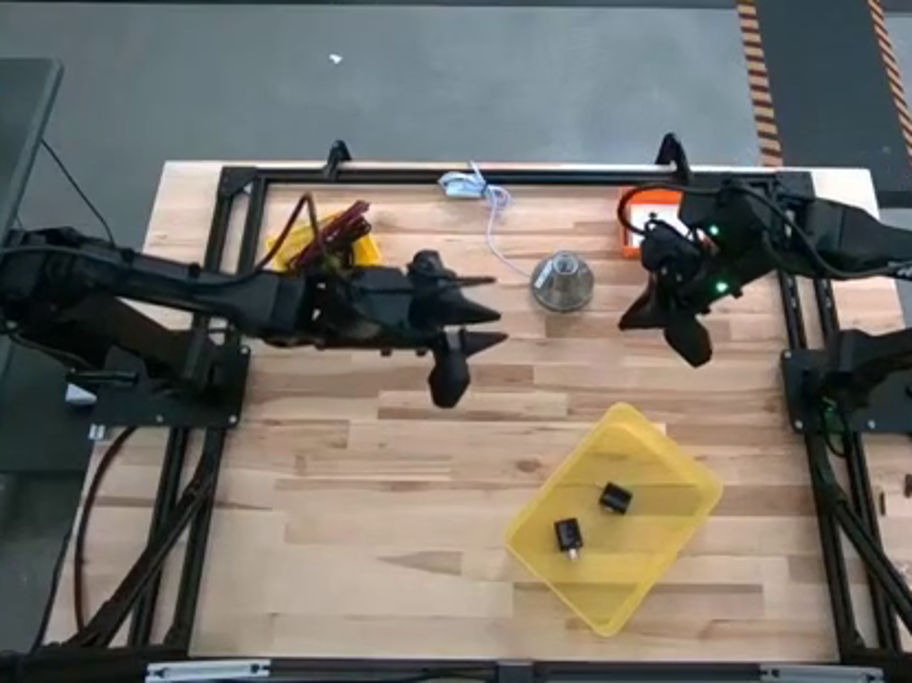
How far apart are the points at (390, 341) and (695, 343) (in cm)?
32.3
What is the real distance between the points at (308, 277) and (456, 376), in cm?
18.6
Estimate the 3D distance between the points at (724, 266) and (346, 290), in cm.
39.6
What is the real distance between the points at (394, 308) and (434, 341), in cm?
11.6
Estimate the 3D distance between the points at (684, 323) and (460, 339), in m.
0.241
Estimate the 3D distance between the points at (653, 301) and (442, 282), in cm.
23.5
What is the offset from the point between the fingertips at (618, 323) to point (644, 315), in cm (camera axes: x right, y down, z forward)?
2.5, -1.2, -3.1
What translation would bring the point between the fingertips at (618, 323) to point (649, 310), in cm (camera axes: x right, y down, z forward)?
2.8, -1.7, -4.5
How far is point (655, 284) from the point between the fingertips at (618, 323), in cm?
7.0
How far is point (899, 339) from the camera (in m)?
0.851
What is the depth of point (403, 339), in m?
0.760
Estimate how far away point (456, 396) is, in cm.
75.4
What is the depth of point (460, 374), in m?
0.733
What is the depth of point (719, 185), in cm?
70.2
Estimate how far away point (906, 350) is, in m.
0.835
